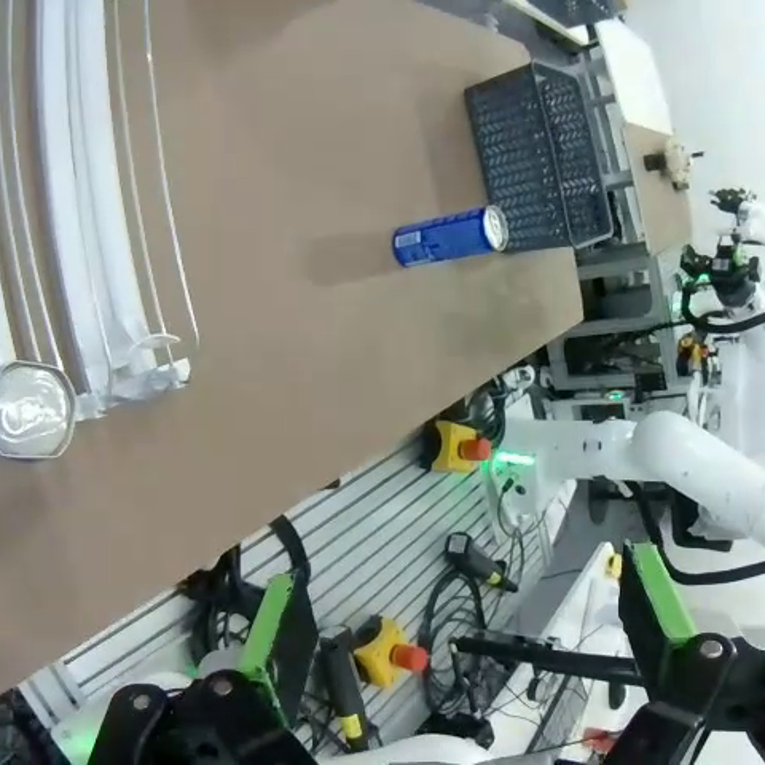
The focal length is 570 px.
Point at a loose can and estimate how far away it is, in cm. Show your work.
Location: (451, 238)
Opposite edges: (446, 215), (454, 258)
Size in the image = √((454 − 446)² + (258 − 215)²) = 44 px
Physical size ≈ 5.1 cm
Distance = focal length × physical size ÷ size in the image = 570 × 5.1 ÷ 44 = 66.1 cm
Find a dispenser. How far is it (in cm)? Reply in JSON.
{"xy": [64, 192], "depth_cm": 34.5}
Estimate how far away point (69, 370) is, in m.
0.360
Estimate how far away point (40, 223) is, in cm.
33.4
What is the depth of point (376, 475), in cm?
86.2
